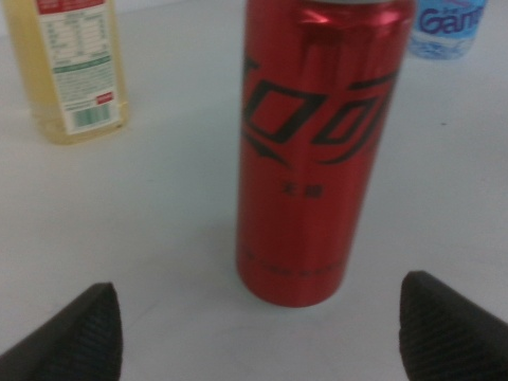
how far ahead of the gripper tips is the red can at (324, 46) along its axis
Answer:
5 cm
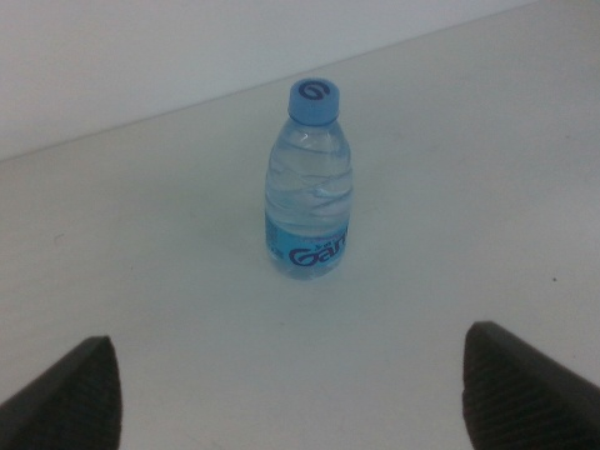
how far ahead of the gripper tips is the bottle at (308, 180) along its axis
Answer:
26 cm
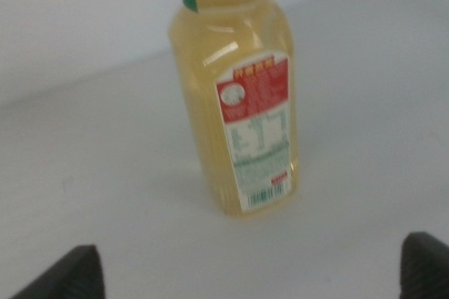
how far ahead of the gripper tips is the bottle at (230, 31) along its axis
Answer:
15 cm
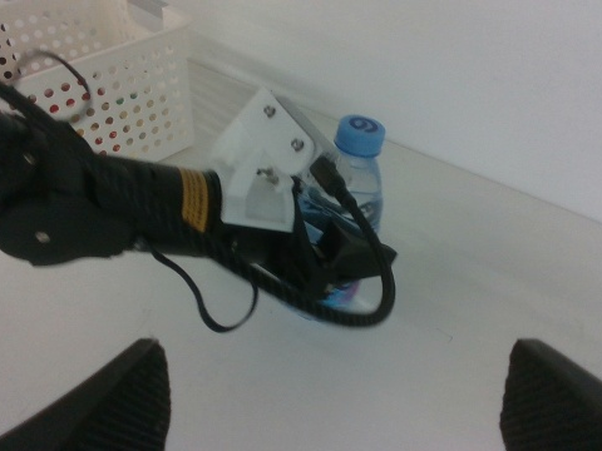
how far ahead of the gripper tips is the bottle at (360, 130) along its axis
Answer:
24 cm
